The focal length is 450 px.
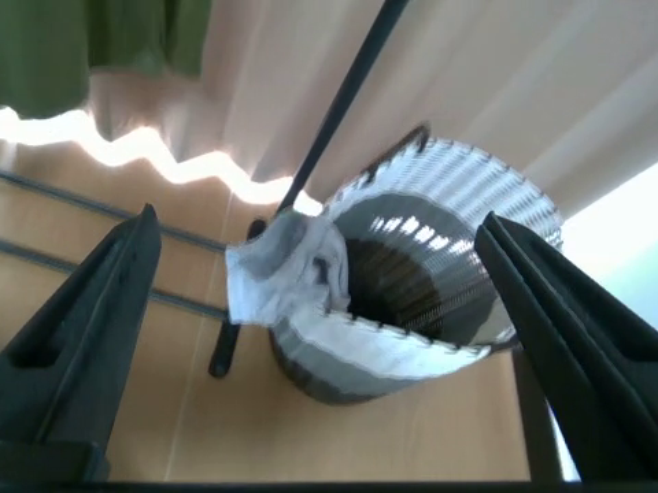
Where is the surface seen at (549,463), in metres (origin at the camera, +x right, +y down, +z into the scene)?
(0.454, 0.450, 0.954)

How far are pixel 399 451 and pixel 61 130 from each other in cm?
100.0

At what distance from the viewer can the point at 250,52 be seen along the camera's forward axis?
817 millimetres

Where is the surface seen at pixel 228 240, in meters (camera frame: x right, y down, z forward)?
(-0.229, -0.013, 1.009)

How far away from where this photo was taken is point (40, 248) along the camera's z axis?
0.818 metres

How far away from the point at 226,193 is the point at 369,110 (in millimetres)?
383

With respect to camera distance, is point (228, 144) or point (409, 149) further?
point (228, 144)

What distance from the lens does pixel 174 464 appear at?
2.399 ft

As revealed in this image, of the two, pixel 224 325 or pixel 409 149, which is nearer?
pixel 409 149

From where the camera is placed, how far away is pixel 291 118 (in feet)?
3.105

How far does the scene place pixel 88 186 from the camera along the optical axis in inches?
36.15

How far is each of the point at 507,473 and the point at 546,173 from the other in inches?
25.84

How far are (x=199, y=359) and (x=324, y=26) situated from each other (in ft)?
2.129

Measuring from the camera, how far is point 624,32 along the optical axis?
760 millimetres

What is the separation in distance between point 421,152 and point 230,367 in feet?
1.742

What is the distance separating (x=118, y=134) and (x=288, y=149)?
0.391 metres

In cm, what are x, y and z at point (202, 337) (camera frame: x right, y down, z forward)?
(-24.8, 18.0, 86.0)

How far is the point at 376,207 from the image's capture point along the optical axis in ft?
2.857

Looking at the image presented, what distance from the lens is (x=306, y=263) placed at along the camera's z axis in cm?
51.6

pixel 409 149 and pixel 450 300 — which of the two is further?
pixel 450 300

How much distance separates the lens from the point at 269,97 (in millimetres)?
907
